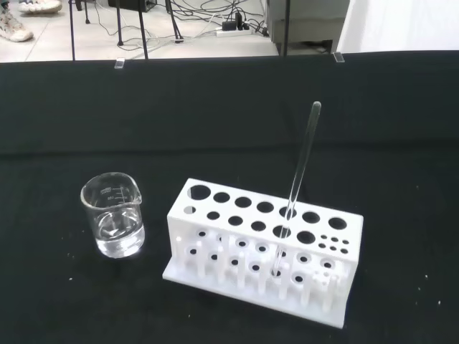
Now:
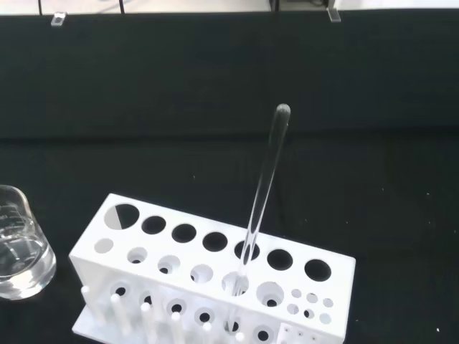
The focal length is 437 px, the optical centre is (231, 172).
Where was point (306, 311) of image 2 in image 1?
[331, 247]
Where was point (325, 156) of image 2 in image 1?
[337, 161]
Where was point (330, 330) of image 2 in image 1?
[347, 257]
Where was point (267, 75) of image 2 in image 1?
[289, 103]
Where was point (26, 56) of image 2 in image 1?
[99, 92]
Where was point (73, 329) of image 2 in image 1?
[163, 275]
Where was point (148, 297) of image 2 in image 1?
[214, 255]
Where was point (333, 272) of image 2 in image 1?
[348, 224]
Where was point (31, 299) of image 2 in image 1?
[130, 257]
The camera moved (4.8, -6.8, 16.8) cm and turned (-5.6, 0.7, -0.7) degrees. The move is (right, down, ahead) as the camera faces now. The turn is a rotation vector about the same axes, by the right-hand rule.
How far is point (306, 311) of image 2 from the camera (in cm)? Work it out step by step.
Match in image 1: (331, 247)
Lens distortion: small
With the camera's turn undone = (331, 247) rotated by (5.6, -0.7, 0.7) degrees = (324, 205)
Shift in y = 205 - 311 = -106 px
Pixels from centre = 205 - 172 = 33 px
Depth = (focal length * move down - pixels from centre * move ahead) / shift = (437 * (-6.8) - 33 * 16.8) / (-106) = (-2971.6 - 554.4) / (-106) = -3526 / (-106) = 33.3 cm
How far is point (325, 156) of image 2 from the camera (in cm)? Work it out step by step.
Match in image 1: (337, 161)
Lens distortion: small
With the camera's turn undone = (337, 161) rotated by (5.6, -0.7, 0.7) degrees = (332, 119)
Shift in y = 119 - 156 = -37 px
Pixels from centre = 119 - 172 = -53 px
Depth = (focal length * move down - pixels from centre * move ahead) / shift = (437 * (-6.8) - (-53) * 16.8) / (-37) = (-2971.6 - (-890.4)) / (-37) = -2081.2 / (-37) = 56.2 cm
